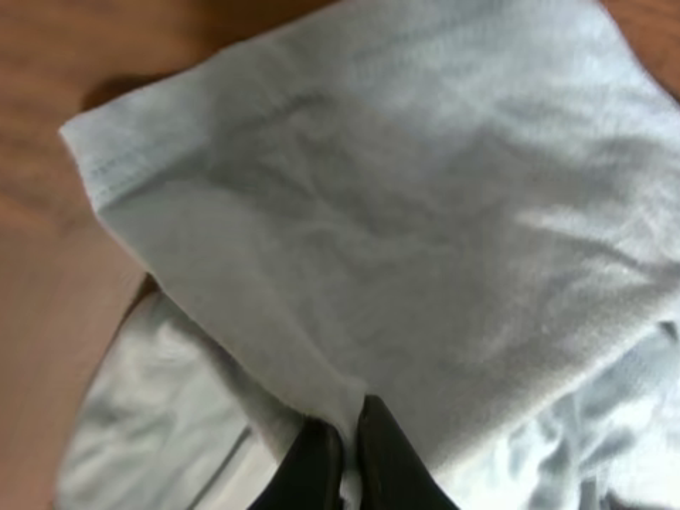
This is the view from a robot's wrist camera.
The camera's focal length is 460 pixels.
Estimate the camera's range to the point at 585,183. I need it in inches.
About 6.4 inches.
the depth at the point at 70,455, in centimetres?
About 17.2 centimetres.
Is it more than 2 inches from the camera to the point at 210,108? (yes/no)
Yes.
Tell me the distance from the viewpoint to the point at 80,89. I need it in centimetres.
About 13.4 centimetres.
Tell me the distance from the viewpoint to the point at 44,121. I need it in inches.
About 5.3 inches.
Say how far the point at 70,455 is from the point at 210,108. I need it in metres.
About 0.138 metres.
